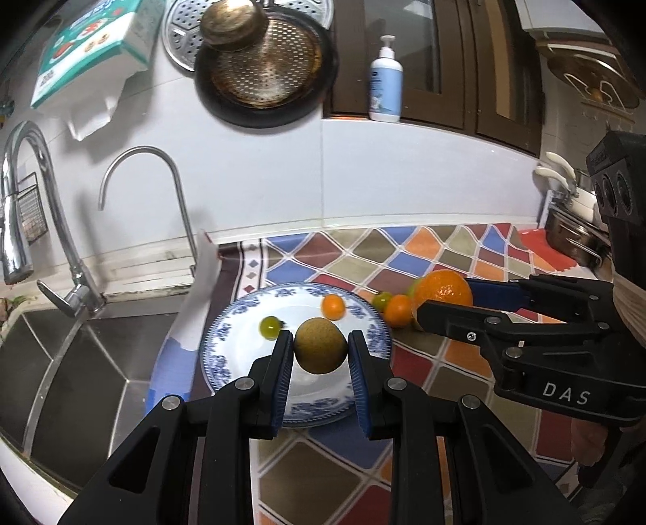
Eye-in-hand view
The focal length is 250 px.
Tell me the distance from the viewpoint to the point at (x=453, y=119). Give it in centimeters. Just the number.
45.0
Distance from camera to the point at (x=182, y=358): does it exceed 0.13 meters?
Yes
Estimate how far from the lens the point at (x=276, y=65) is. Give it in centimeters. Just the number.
26.3
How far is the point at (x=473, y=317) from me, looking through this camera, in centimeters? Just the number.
10.7
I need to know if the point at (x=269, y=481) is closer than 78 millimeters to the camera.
No
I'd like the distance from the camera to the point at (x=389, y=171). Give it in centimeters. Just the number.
43.7
